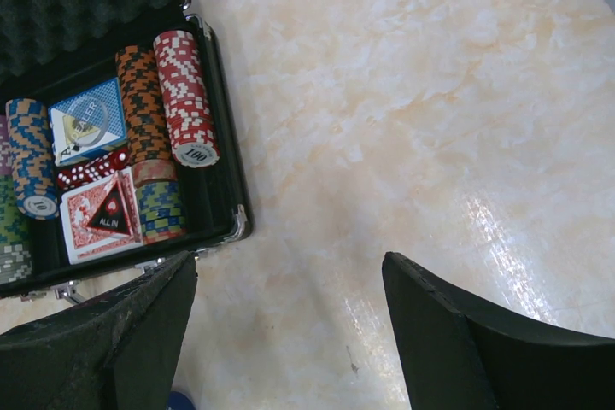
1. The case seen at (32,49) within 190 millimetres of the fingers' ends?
no
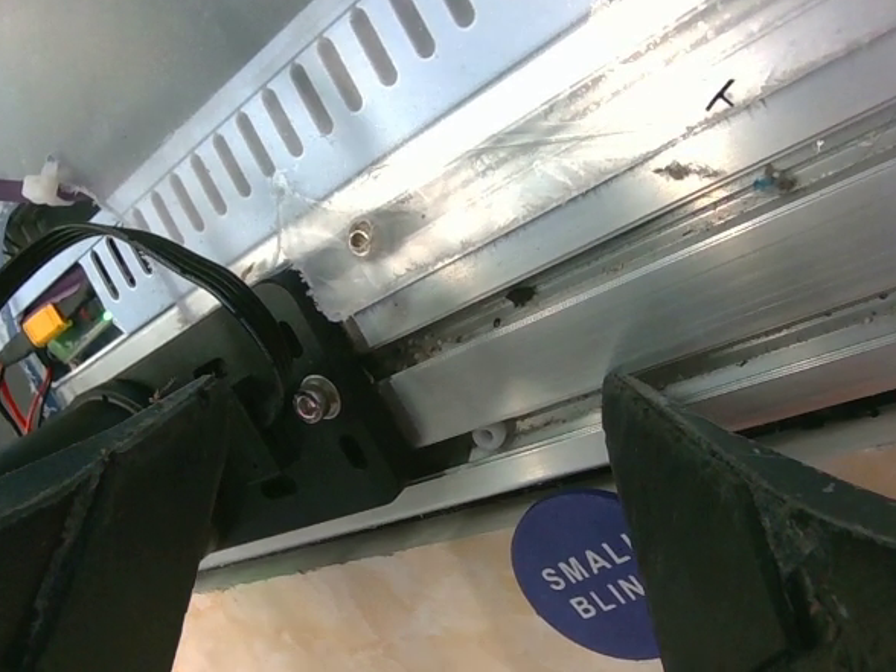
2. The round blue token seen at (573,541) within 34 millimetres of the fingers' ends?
no
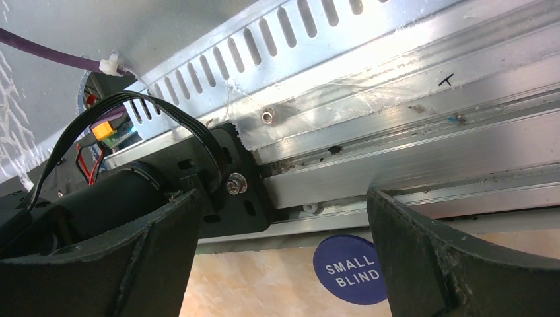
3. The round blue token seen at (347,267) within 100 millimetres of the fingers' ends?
yes
